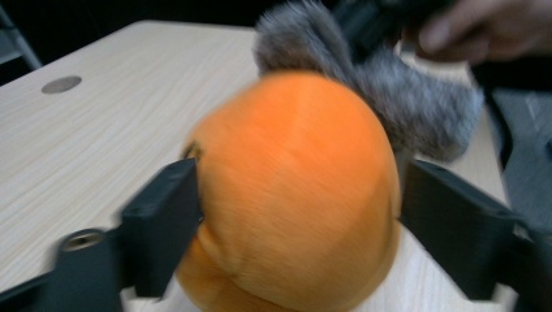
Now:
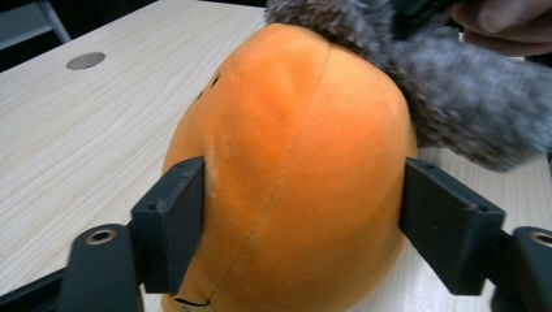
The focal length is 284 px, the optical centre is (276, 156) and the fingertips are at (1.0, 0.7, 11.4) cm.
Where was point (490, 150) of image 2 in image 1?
[431, 148]
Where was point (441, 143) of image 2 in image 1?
[400, 145]
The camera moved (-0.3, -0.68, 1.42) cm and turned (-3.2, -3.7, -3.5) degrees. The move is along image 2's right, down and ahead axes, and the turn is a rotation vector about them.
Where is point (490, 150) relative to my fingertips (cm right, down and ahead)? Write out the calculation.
Same point in image 1: (431, 148)
Lens distortion: small
Corrected for the turn = (431, 148) rotated by (3.2, 3.7, 3.5) degrees = (457, 142)
Shift in x = 457 - 490 = -33 px
Pixels from centre = 457 - 276 = 181 px
Depth = (focal length · move right - pixels from centre · move ahead) / shift = (284 · (-0.3) - 181 · 1.42) / (-33) = (-85.2 - 257.02) / (-33) = -342.22 / (-33) = 10.4 cm
Right of the camera = (x - centre x) · depth / focal length = (490 - 276) · 10.4 / 284 = 7.8 cm
Down from the camera = (y - centre y) · depth / focal length = (150 - 156) · 10.4 / 284 = -0.2 cm
From the fingertips = (right, down, depth) - fingertips = (7.8, -0.2, 10.4) - (1.0, 0.7, 11.4) = (6.8, -0.9, -1.0) cm
Between the fingers? no
